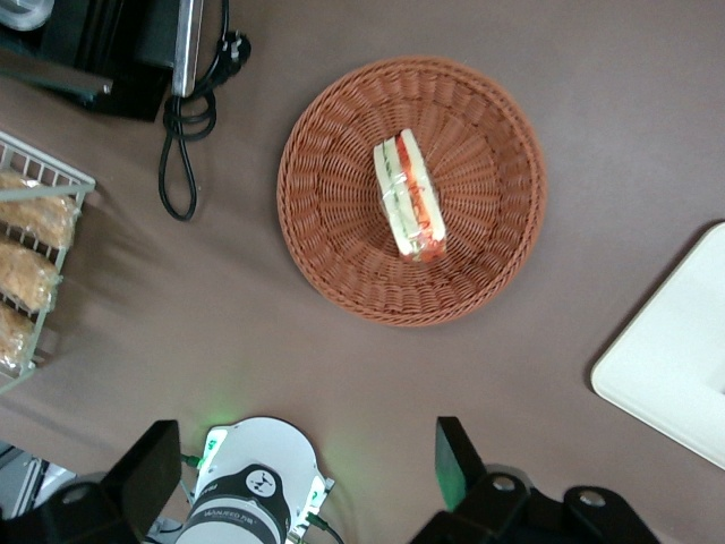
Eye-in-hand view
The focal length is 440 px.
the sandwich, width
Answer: approximately 5.4 cm
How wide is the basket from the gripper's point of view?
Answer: approximately 28.9 cm
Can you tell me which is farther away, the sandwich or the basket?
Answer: the basket
